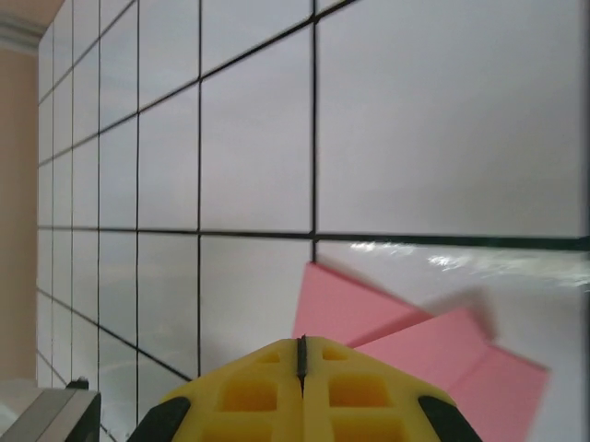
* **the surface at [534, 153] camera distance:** 10.5 cm
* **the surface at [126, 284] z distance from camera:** 32.1 cm
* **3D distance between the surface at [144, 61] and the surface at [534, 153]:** 29.6 cm
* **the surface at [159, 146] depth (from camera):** 27.7 cm
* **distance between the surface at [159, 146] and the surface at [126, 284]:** 13.0 cm
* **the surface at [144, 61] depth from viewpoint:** 29.7 cm
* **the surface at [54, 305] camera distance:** 50.8 cm
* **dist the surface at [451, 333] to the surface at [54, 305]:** 55.4 cm
